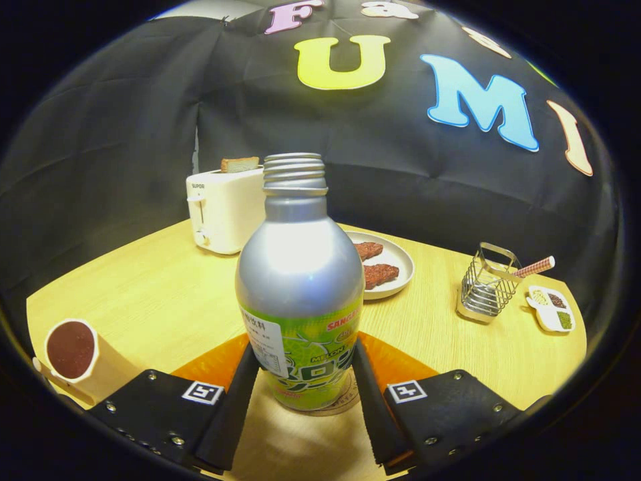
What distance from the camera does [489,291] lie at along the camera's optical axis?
0.24 metres

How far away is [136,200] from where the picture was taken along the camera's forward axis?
635mm

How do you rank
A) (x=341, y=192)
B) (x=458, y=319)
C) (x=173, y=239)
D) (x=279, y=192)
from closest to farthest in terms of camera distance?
1. (x=279, y=192)
2. (x=458, y=319)
3. (x=173, y=239)
4. (x=341, y=192)

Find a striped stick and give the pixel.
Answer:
[533, 267]

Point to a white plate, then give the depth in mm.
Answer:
(400, 257), 368 mm

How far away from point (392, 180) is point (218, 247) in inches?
17.20

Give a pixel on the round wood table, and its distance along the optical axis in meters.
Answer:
(153, 300), 0.261 meters

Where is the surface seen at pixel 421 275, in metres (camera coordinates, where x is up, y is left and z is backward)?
(-0.065, -0.171, -0.335)

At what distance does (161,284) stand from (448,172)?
2.142 ft

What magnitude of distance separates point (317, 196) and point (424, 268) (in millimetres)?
334

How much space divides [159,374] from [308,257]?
95 mm

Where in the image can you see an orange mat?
(206, 368)

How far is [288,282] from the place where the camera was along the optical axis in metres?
0.08

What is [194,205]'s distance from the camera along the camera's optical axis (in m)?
0.36

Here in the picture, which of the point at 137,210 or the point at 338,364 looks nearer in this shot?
the point at 338,364

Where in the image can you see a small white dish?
(552, 308)

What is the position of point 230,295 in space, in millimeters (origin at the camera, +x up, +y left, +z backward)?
(-93, 133, -293)

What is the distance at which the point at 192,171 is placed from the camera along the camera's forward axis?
2.725 feet

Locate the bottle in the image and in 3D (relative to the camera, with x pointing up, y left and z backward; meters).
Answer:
(300, 280), at (-0.017, 0.007, -0.078)

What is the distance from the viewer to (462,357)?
17.6cm

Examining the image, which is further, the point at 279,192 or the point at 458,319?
the point at 458,319

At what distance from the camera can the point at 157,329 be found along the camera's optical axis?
20.9 centimetres

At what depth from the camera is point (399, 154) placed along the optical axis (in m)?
0.47
